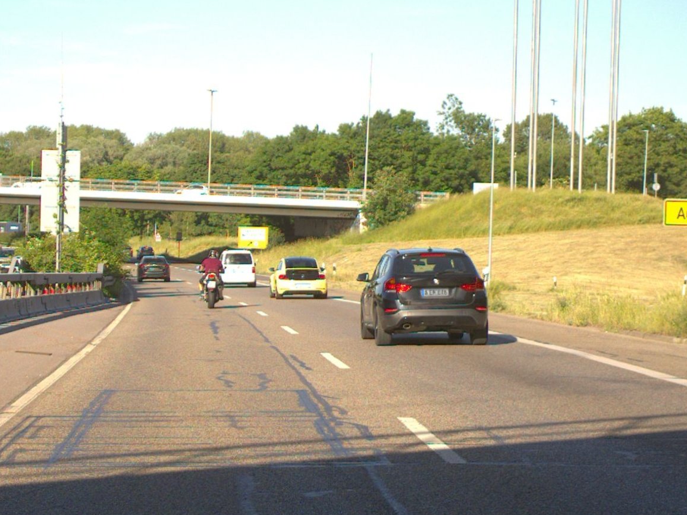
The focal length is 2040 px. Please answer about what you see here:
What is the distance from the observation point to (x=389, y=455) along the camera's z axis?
15.0m

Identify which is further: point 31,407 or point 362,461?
point 31,407

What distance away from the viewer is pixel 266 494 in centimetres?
1262

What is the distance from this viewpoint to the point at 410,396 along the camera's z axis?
21079 mm

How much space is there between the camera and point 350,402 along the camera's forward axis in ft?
66.1

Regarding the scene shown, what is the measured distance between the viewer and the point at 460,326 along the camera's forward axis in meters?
30.8

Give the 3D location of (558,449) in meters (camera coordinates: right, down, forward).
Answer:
(1.63, 1.45, 15.56)

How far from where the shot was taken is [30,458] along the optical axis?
1448 centimetres

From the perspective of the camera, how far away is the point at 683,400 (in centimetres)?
2066

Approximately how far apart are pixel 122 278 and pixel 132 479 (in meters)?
50.9

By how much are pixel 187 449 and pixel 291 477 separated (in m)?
2.05

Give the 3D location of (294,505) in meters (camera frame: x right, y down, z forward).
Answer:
(-0.29, 1.45, 11.98)

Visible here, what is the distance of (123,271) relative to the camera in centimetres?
6853

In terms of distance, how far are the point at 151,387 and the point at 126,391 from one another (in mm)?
672

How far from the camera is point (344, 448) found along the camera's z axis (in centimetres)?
1549

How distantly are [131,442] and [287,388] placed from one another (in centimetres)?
645

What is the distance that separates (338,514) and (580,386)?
451 inches

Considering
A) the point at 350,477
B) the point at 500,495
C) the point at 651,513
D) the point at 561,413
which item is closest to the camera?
the point at 651,513

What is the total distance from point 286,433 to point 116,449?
1.88 m

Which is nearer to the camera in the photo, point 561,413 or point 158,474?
point 158,474

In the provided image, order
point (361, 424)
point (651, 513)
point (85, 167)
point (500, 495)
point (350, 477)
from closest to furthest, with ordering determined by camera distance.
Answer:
point (651, 513) → point (500, 495) → point (350, 477) → point (361, 424) → point (85, 167)

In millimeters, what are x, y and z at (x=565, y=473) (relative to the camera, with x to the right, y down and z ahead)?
(1509, 1458, 13955)

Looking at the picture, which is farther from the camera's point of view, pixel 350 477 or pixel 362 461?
pixel 362 461
